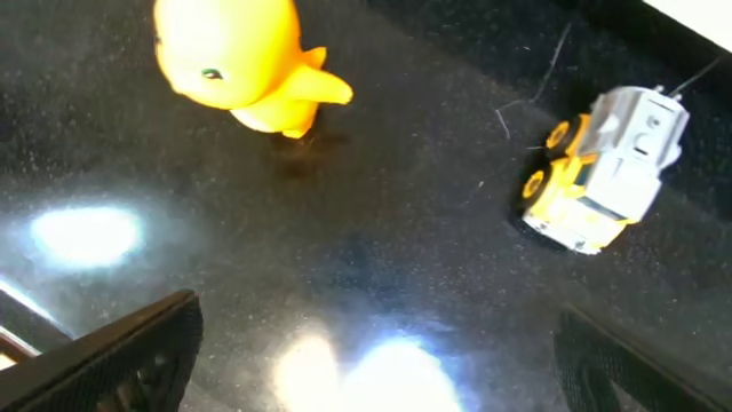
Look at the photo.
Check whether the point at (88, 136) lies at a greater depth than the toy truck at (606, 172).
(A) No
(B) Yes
B
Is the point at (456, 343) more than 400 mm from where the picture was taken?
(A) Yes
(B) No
B
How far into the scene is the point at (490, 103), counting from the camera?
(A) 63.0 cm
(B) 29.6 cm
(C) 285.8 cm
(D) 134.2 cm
B
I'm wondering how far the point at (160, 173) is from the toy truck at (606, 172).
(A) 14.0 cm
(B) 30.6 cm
B
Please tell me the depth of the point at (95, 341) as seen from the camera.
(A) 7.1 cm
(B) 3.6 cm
A
